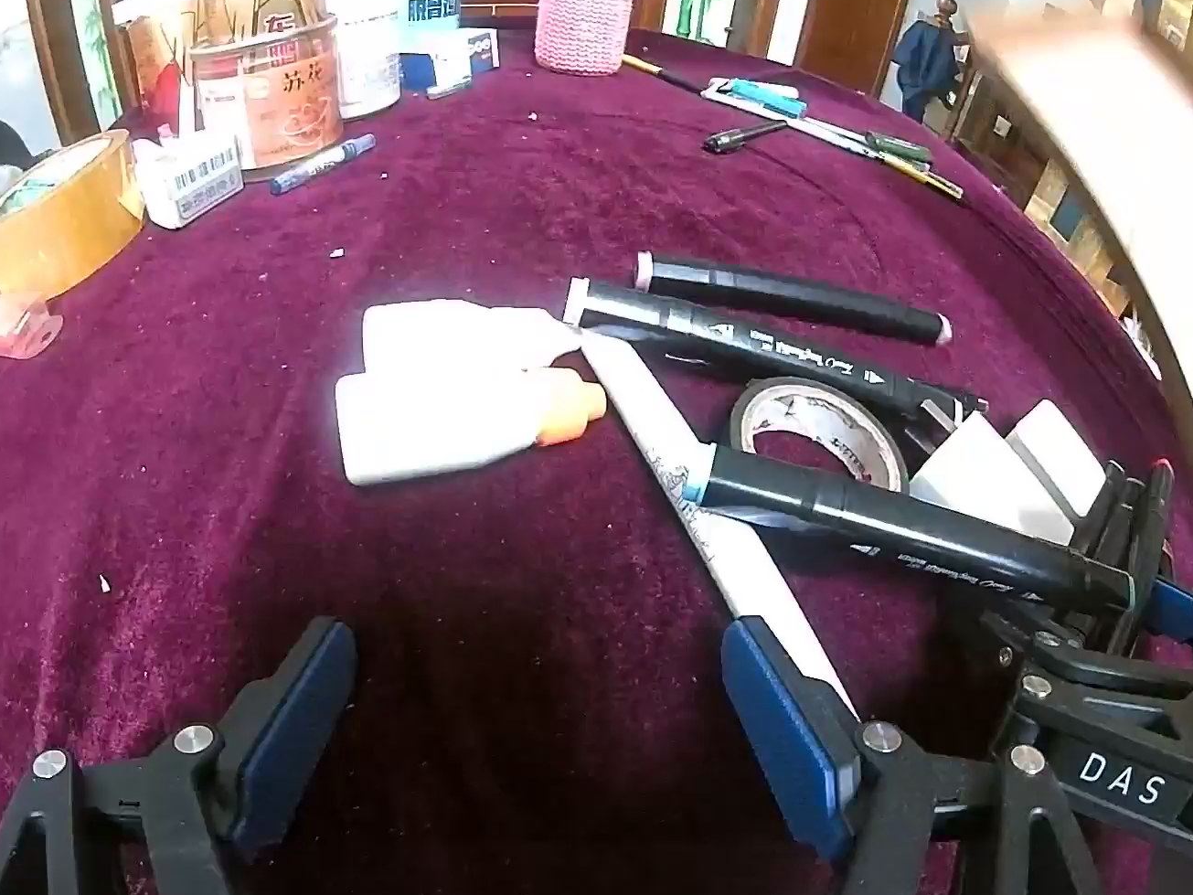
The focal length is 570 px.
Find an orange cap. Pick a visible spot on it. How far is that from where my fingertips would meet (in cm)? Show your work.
Where the fingertips would meet: at (534, 617), depth ≈ 13.1 cm
Orange cap: at (572, 403), depth ≈ 14.6 cm
Forward = object depth - fingertip depth = 14.6 - 13.1 = 1.5 cm
Right of the fingertips ≈ 1.0 cm
Down from the fingertips ≈ -5.2 cm
Distance = √(forward² + right² + down²) = √(1.5² + 1.0² + (-5.2)²) = 5.5 cm
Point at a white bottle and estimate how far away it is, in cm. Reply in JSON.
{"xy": [405, 424], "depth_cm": 12.8}
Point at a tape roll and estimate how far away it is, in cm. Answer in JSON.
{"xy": [811, 411], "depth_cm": 15.7}
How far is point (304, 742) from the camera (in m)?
0.085
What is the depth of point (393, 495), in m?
0.142
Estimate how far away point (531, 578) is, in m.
0.132
